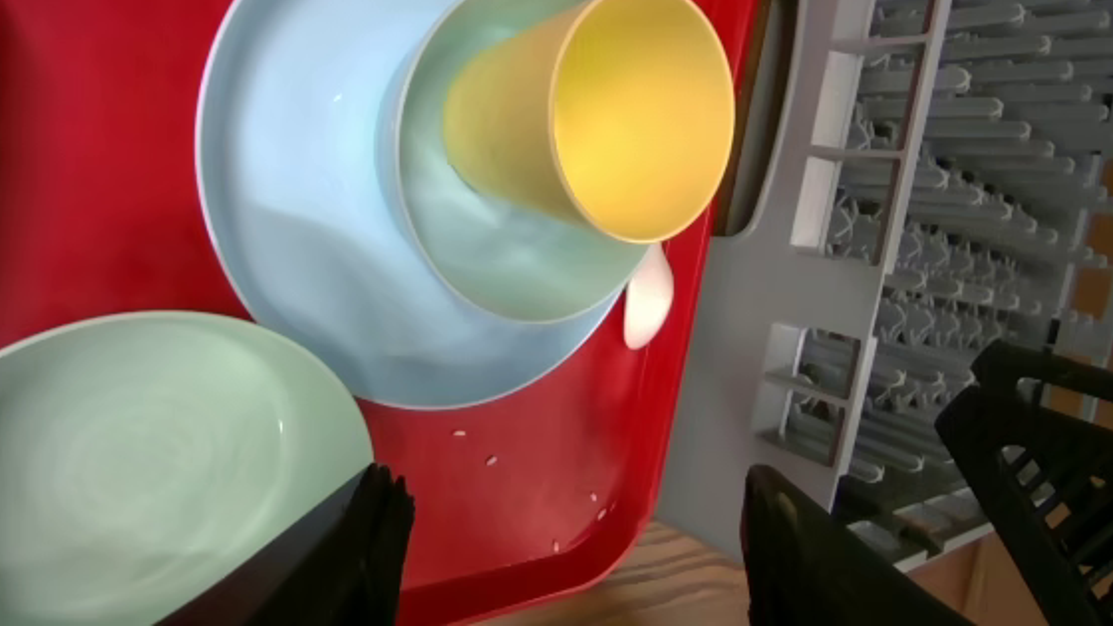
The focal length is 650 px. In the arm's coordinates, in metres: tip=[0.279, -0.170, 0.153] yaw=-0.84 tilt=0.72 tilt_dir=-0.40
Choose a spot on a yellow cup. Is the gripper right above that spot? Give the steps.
Yellow cup: pixel (589, 106)
Going straight down, the gripper lands at: (282, 304)
Offset right in the picture ≈ 0.109 m
Offset up in the picture ≈ 0.070 m
Picture right, in the arm's axes = (cos(yaw), sin(yaw)) = (cos(-0.84), sin(-0.84)) = (0.667, -0.745)
Picture up, in the arm's axes = (-sin(yaw), cos(yaw)) = (0.745, 0.667)
Move = offset right × picture right + offset up × picture up = 0.109 × (0.667, -0.745) + 0.070 × (0.745, 0.667) = (0.125, -0.035) m
New position = tip + move = (0.279, -0.170) + (0.125, -0.035) = (0.404, -0.205) m
Length of the move = √(0.125² + (-0.035)²) = 0.130 m
Lined up (within 0.02 m)? 0.130 ≥ 0.02, so no
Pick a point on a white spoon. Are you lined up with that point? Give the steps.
White spoon: pixel (650, 287)
Going straight down, the gripper lands at: (282, 304)
Offset right in the picture ≈ 0.173 m
Offset up in the picture ≈ -0.014 m (as if seen from straight overhead; perspective puts the point's pixel above the landing spot)
Picture right, in the arm's axes = (cos(yaw), sin(yaw)) = (cos(-0.84), sin(-0.84)) = (0.667, -0.745)
Picture up, in the arm's axes = (-sin(yaw), cos(yaw)) = (0.745, 0.667)
Move = offset right × picture right + offset up × picture up = 0.173 × (0.667, -0.745) + (-0.014) × (0.745, 0.667) = (0.105, -0.138) m
New position = tip + move = (0.279, -0.170) + (0.105, -0.138) = (0.384, -0.308) m
Length of the move = √(0.105² + (-0.138)²) = 0.173 m
Lined up (within 0.02 m)? 0.173 ≥ 0.02, so no
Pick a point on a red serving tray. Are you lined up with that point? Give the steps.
Red serving tray: pixel (72, 48)
Going straight down, the gripper lands at: (282, 304)
Offset right in the picture ≈ -0.048 m
Offset up in the picture ≈ 0.078 m
Picture right, in the arm's axes = (cos(yaw), sin(yaw)) = (cos(-0.84), sin(-0.84)) = (0.667, -0.745)
Picture up, in the arm's axes = (-sin(yaw), cos(yaw)) = (0.745, 0.667)
Move = offset right × picture right + offset up × picture up = -0.048 × (0.667, -0.745) + 0.078 × (0.745, 0.667) = (0.026, 0.088) m
New position = tip + move = (0.279, -0.170) + (0.026, 0.088) = (0.305, -0.082) m
Length of the move = √(0.026² + 0.088²) = 0.092 m
Lined up (within 0.02 m)? 0.092 ≥ 0.02, so no
